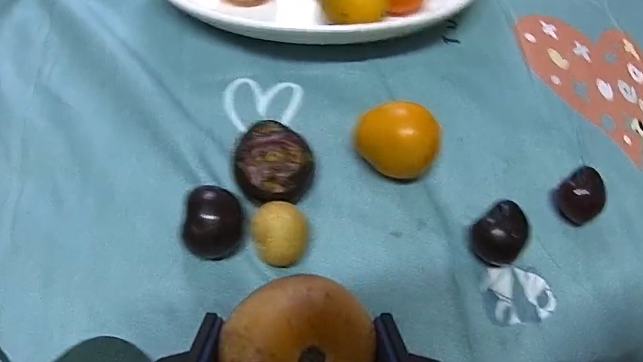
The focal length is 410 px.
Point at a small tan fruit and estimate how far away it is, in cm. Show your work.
Position in the image: (279, 225)
Endpoints: (279, 201), (279, 266)
Size in pixels = 266 - 201 = 65 px
Real size ≈ 2.8 cm
Distance = focal length * real size / size in pixels = 410 * 2.8 / 65 = 17.7 cm
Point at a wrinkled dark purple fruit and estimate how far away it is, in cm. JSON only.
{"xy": [496, 237], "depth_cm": 17.5}
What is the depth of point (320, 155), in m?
0.211
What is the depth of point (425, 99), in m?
0.224
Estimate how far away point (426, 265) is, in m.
0.188
